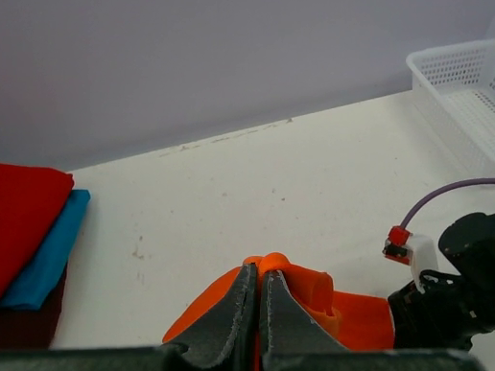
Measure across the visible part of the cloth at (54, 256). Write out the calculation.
Actual size ~ 4.4 cm
Edges: (39, 246), (65, 263)
Size in the image = sqrt((65 - 39)**2 + (263 - 246)**2) = 31 px
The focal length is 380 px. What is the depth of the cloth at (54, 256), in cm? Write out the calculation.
Distance = focal length * actual size / size in the image = 380 * 4.4 / 31 = 53.9 cm
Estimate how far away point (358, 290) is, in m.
0.573
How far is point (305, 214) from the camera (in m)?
0.661
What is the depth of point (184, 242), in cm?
62.6
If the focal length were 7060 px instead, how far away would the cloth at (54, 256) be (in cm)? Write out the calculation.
Distance = focal length * actual size / size in the image = 7060 * 4.4 / 31 = 1002.1 cm
